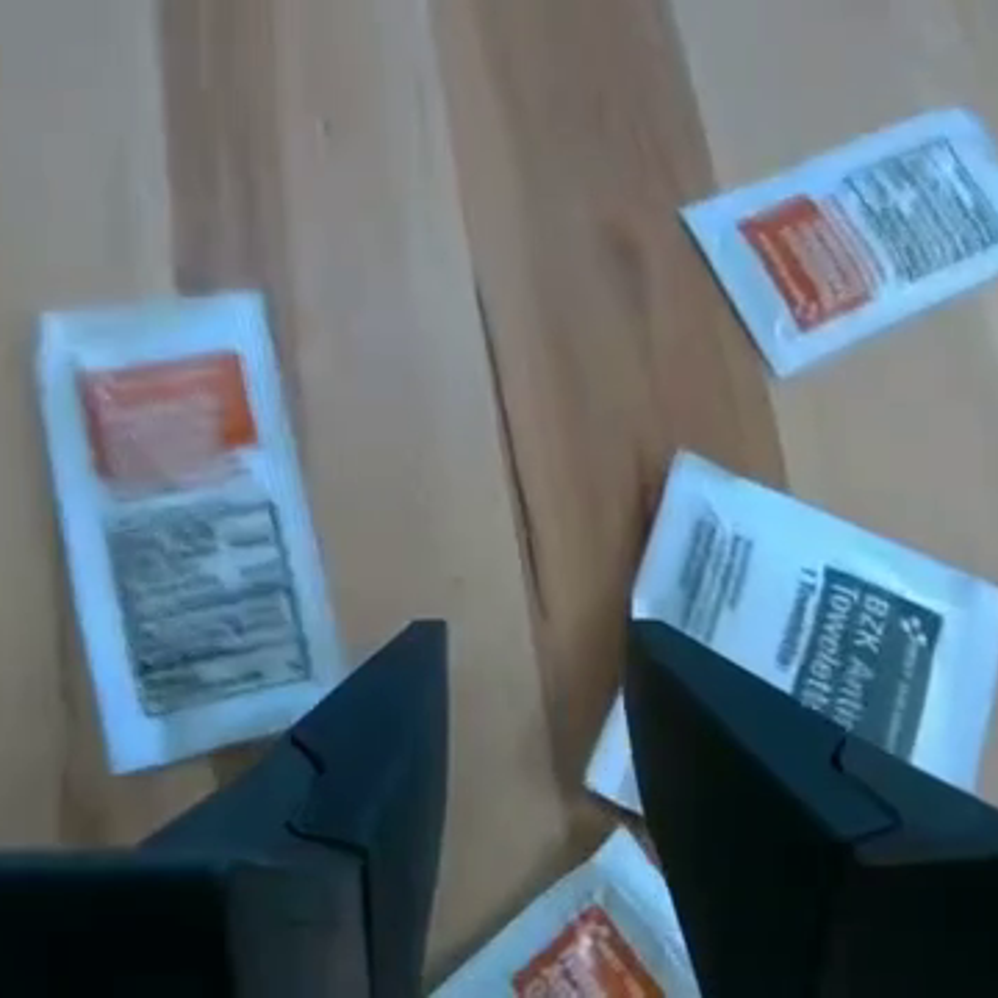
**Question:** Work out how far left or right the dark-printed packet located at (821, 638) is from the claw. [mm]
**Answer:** right: 42 mm

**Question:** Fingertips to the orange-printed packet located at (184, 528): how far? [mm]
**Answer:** ~50 mm

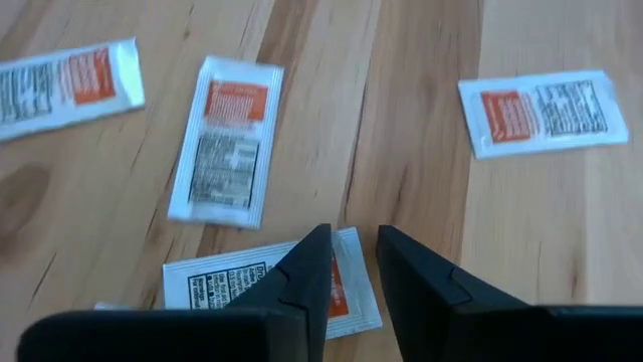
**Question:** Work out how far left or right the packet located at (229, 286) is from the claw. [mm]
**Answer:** left: 41 mm

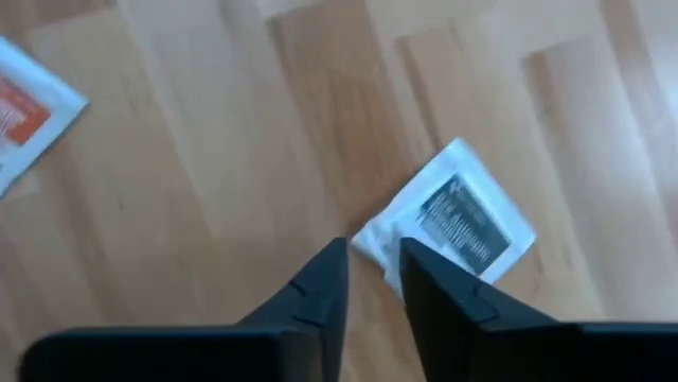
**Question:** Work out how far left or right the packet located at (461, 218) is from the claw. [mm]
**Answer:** right: 36 mm

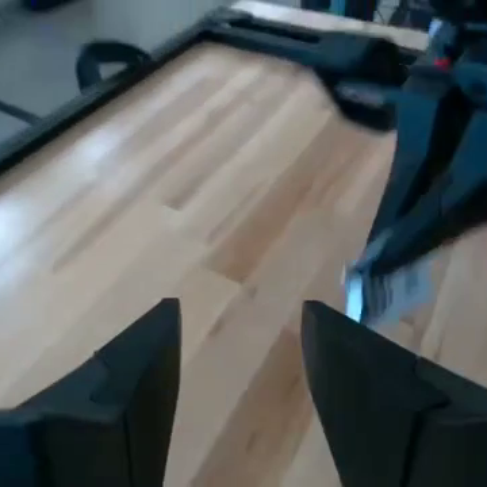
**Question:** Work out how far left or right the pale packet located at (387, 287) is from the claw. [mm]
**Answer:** right: 68 mm

